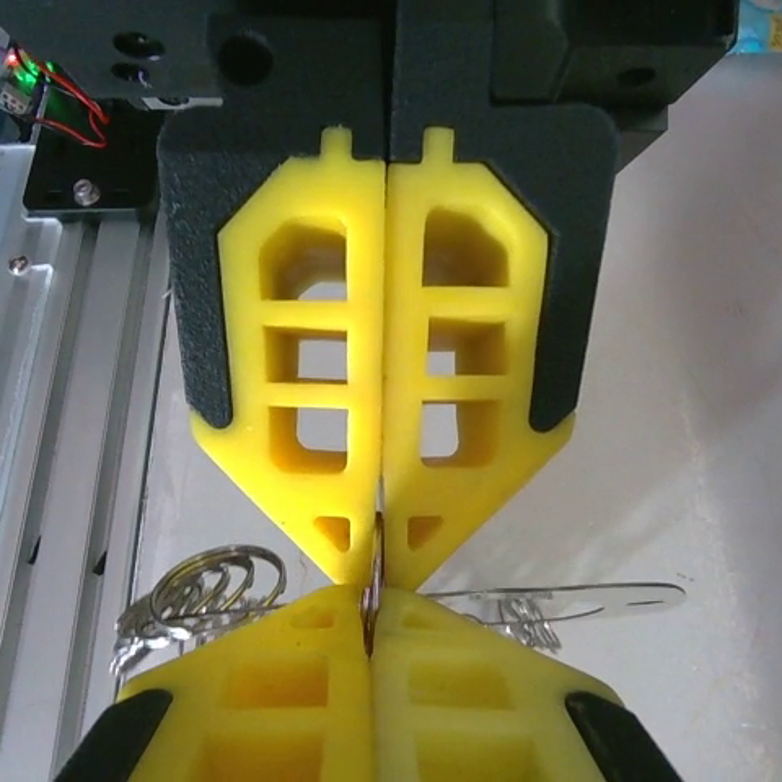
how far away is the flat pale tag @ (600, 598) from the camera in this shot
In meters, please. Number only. 0.257
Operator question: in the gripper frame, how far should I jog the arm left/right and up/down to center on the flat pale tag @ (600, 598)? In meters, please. 0.094 right, 0.118 down
